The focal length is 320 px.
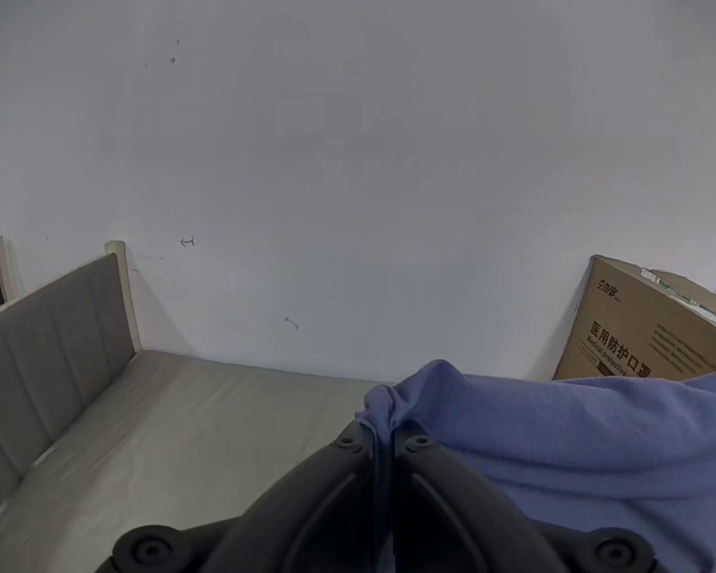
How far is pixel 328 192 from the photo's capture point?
2.710ft

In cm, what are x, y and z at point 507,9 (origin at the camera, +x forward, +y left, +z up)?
(60.6, -39.2, 76.5)

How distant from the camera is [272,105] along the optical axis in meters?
0.749

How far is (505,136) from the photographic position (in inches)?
29.28

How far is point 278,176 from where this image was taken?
32.10 inches

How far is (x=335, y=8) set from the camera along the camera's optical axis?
25.41 inches

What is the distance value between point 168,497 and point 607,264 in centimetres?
129.3

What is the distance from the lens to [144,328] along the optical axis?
39.27 inches

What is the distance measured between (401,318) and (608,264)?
0.664 metres

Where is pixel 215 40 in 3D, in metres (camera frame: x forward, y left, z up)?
(0.680, 0.411, 0.677)

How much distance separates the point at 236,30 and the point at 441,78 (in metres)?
0.579

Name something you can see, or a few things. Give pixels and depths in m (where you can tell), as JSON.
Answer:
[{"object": "padded headboard", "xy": [2, 363]}, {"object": "olive sheet", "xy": [166, 429], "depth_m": 0.694}]

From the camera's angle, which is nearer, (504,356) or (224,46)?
(224,46)

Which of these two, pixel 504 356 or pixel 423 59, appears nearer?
pixel 423 59

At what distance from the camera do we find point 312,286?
920 mm

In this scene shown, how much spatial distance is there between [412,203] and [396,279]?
217mm

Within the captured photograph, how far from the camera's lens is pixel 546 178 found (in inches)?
30.46

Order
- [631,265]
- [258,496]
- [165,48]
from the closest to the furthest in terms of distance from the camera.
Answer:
[258,496] → [165,48] → [631,265]
